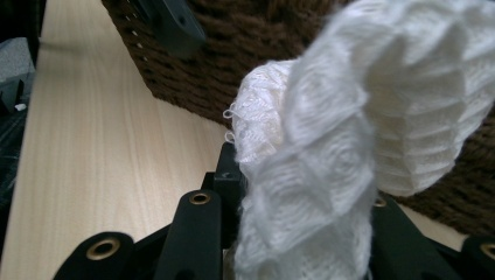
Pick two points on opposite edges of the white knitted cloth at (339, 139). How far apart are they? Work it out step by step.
True size ≈ 6.2 cm
Edges: (235, 139), (464, 139)
Apparent size = 464 − 235 = 229 px
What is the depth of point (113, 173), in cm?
18.4
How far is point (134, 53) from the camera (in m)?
0.188
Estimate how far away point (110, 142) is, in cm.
19.8
